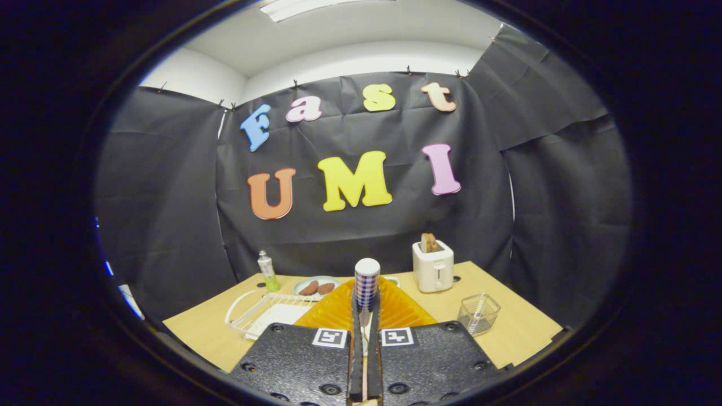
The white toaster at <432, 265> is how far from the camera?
The scene depth at the white toaster at <432, 265> is 54.0 cm.
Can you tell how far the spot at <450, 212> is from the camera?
The range from the camera to the spot at <450, 212> is 89.5 cm.
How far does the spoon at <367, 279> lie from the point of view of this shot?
The picture puts the spoon at <367, 279> at a depth of 9.7 cm.
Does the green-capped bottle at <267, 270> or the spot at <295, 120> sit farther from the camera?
Between the green-capped bottle at <267, 270> and the spot at <295, 120>, the object deeper in the scene is the spot at <295, 120>.
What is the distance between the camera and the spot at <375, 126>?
The distance from the camera to the spot at <375, 126> is 91.9 cm.
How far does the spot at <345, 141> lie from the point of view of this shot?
The scene depth at the spot at <345, 141> is 91.7 cm.
